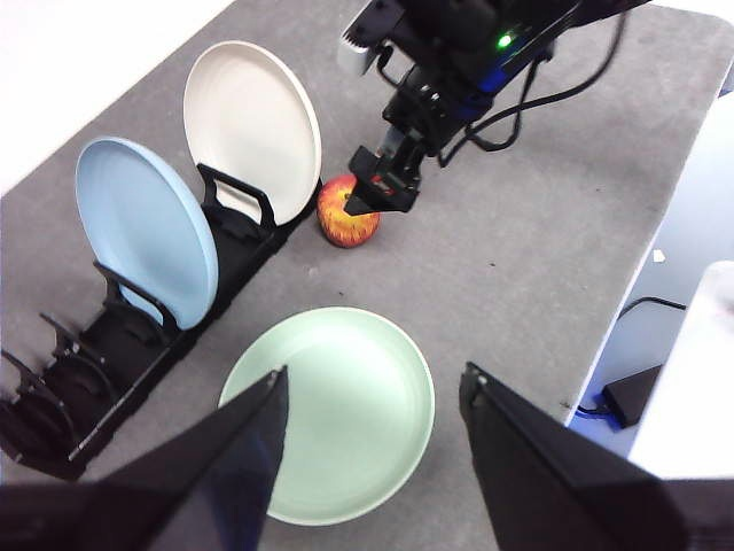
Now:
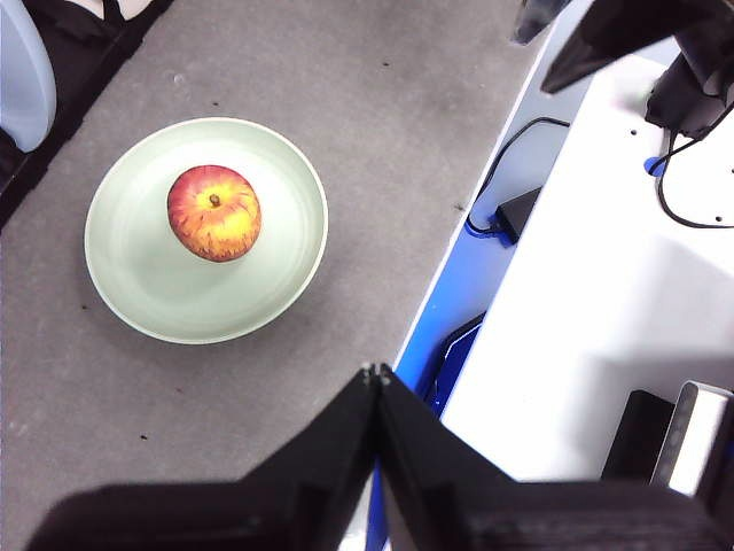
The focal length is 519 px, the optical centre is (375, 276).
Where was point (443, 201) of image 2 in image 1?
[549, 397]
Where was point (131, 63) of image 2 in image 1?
[276, 258]
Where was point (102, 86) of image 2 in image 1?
[250, 276]
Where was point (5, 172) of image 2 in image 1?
[163, 344]
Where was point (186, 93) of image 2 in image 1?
[317, 284]
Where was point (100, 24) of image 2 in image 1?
[256, 228]
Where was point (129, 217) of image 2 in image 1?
hidden
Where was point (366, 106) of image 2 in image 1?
[473, 301]
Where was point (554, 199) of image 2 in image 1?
[668, 403]
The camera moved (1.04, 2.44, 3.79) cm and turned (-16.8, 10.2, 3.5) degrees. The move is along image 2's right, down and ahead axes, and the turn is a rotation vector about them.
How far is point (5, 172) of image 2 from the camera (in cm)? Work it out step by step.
Match in image 1: (163, 344)
Lens distortion: small
Corrected for the turn = (163, 344) rotated by (16.8, -10.2, -3.5) degrees = (45, 207)
Parallax in x = 45 - 5 = 40 px
Pixels from centre = 45 - 375 = -330 px
Depth = (focal length * move right - pixels from centre * move ahead) / parallax = (519 * 1.04 - (-330) * 3.79) / 40 = (539.76 - (-1250.7)) / 40 = 1790.46 / 40 = 44.8 cm
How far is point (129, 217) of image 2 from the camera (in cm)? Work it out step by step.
Match in image 1: hidden, so can't triangulate
Estimated depth: about 45.3 cm
